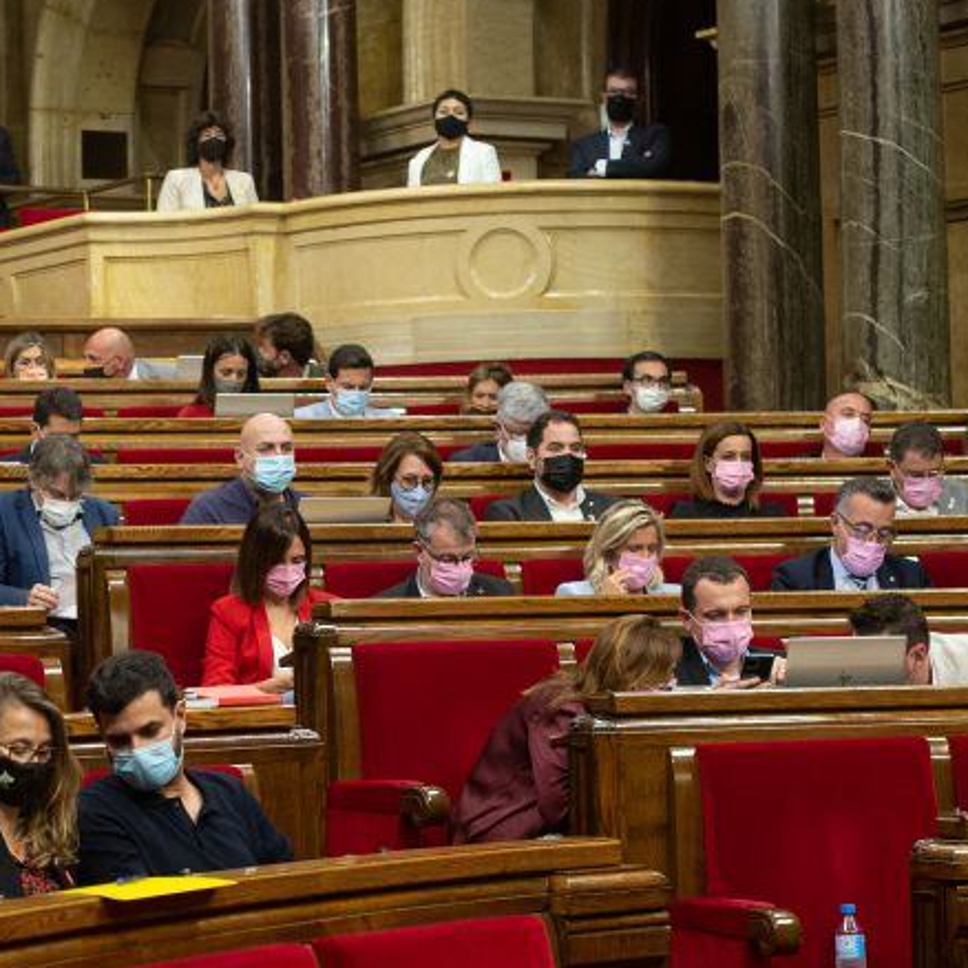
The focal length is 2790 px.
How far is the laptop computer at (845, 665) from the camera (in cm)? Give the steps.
Endpoints: (783, 662), (905, 662)
True span: about 22.3 cm
Apparent span = 905 - 783 = 122 px
Distance from the camera = focal length * true span / apparent span = 2790 * 22.3 / 122 = 510.0 cm
